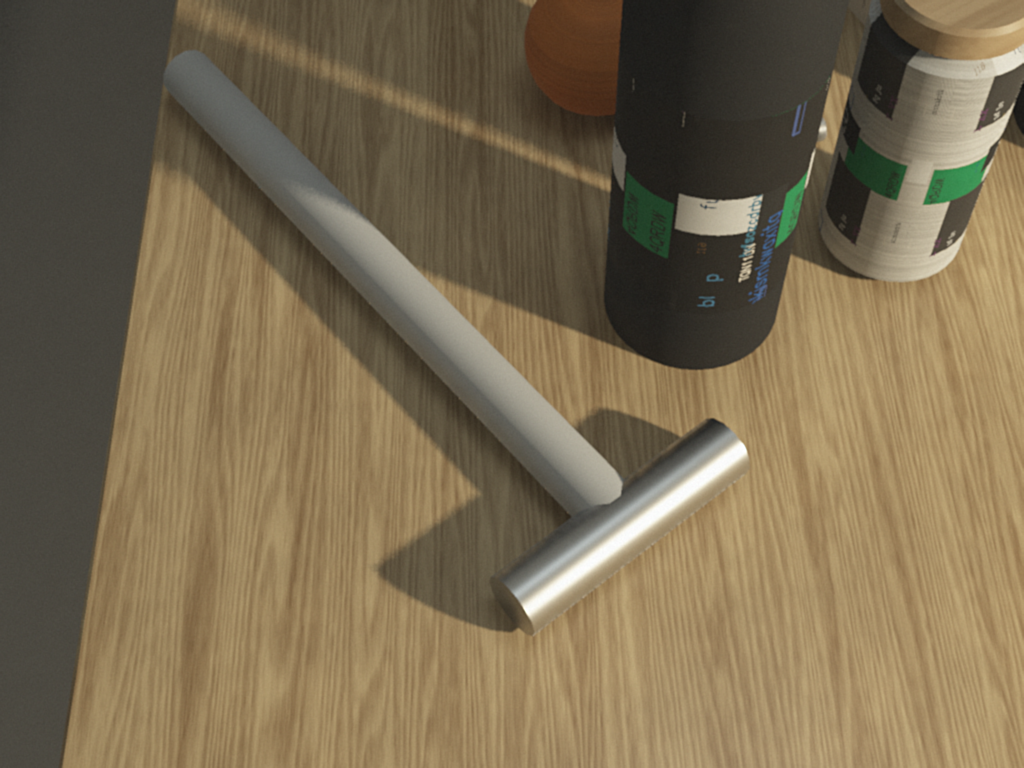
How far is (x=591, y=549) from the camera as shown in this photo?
0.543 m

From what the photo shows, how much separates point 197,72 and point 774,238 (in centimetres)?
29.3

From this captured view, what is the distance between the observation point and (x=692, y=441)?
0.568 metres

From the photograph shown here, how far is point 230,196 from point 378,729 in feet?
0.883

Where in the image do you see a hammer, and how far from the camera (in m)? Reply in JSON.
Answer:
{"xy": [476, 374], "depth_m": 0.588}

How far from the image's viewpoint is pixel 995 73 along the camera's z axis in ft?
1.752

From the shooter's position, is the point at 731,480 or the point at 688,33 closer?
the point at 688,33

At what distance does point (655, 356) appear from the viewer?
616mm

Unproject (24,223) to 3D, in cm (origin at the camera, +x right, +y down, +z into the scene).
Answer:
(-59.0, -19.4, 176.4)

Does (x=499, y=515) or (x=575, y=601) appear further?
(x=499, y=515)

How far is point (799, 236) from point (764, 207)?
0.418 feet

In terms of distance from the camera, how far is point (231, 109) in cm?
67.1

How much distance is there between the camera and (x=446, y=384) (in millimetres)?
605

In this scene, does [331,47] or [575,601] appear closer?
[575,601]

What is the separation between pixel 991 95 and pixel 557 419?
0.204 meters

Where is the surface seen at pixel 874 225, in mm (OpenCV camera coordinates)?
(152, -66, 610)

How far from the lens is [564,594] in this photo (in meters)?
0.538

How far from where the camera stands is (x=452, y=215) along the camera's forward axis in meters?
0.667
